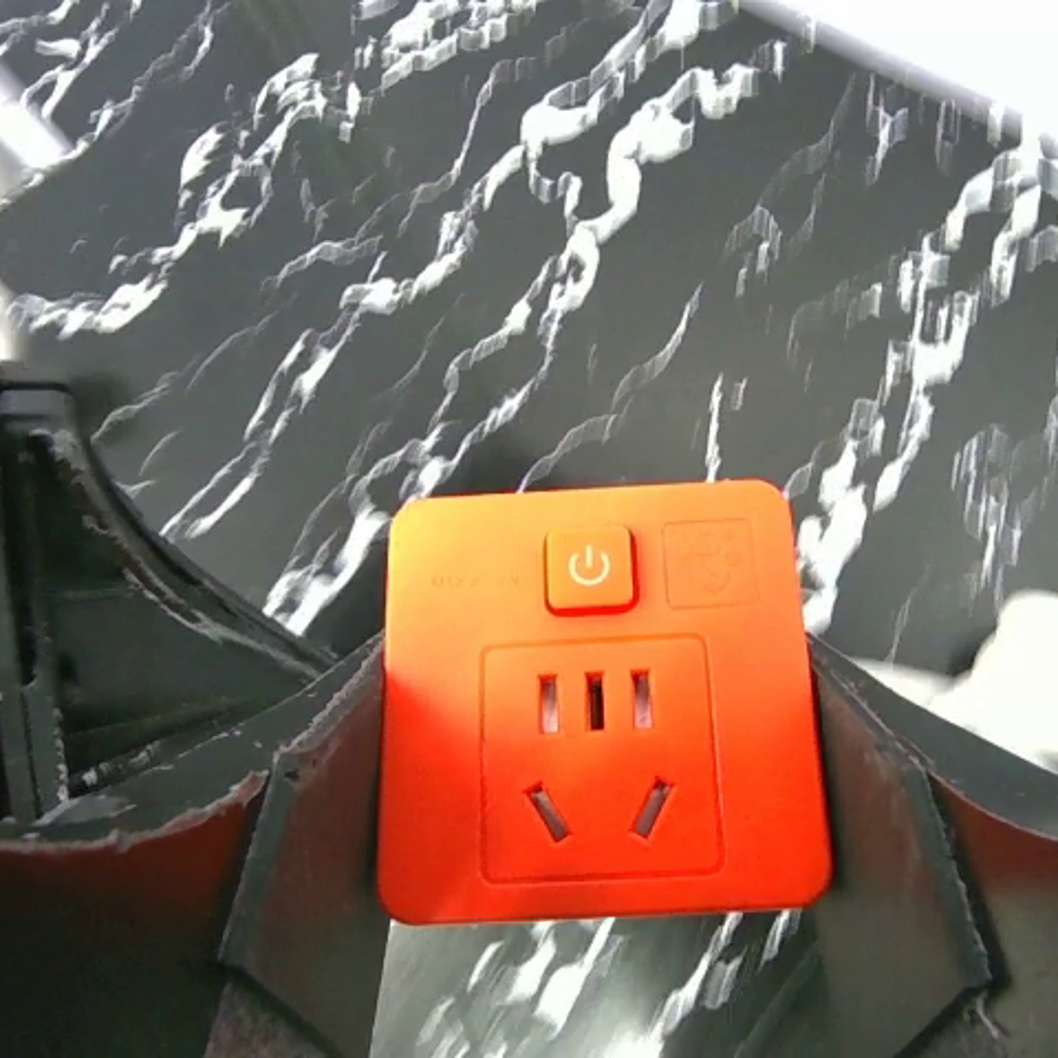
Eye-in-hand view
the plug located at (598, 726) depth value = 118 millimeters.
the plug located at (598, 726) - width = 58 millimeters.
